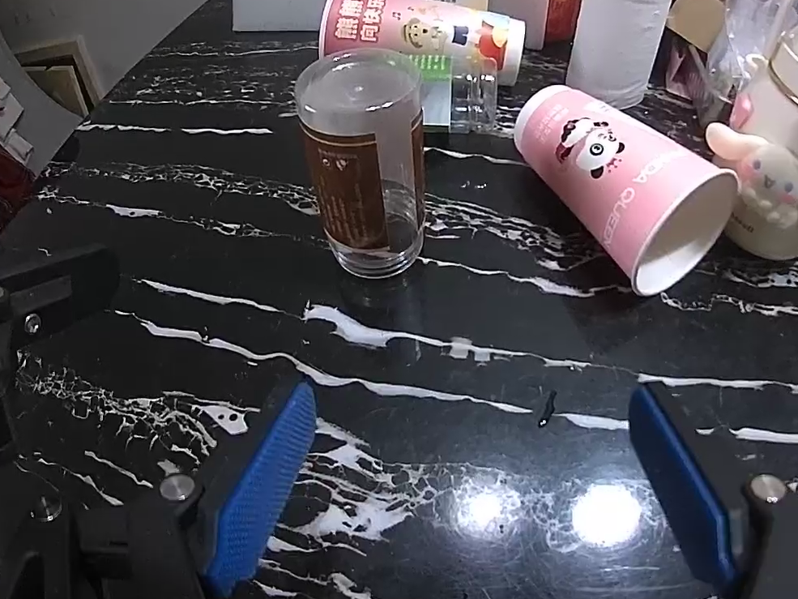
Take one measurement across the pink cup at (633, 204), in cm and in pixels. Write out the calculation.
True span: about 14.6 cm
Endpoints: (515, 140), (711, 247)
Span in the image = sqrt((711 - 515)^2 + (247 - 140)^2) = 223 px
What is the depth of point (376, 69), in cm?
22.2
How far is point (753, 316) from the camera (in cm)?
28.6
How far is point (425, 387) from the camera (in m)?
0.25
